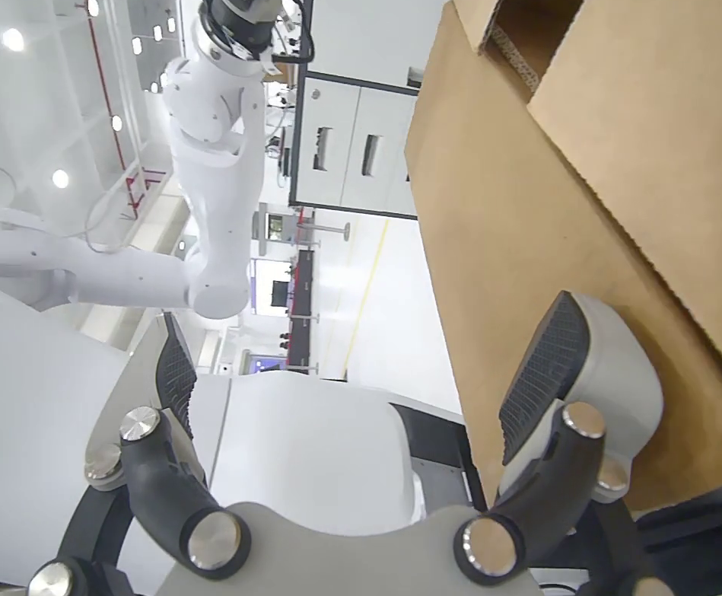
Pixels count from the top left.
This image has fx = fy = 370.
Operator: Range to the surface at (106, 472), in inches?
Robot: About 2.9 in.
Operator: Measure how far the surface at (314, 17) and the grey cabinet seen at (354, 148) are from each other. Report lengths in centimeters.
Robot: About 31.1 cm.
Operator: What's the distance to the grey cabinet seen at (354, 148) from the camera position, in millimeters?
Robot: About 931 mm.
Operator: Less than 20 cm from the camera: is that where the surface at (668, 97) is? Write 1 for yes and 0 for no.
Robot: 1
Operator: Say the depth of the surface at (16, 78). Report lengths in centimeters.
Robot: About 333.9 cm.
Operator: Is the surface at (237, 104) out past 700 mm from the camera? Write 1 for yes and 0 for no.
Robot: 0
